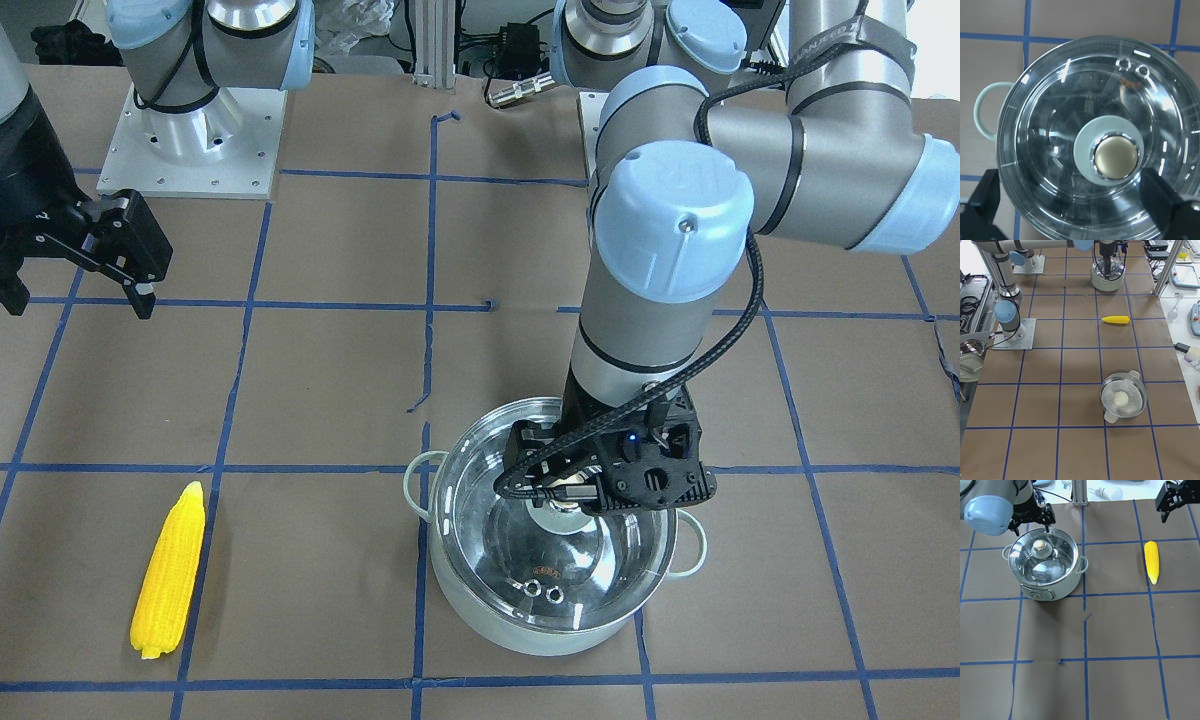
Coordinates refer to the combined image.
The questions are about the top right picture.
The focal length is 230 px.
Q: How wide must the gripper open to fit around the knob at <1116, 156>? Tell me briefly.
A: The real-world width of the knob at <1116, 156> is close to 3.8 centimeters.
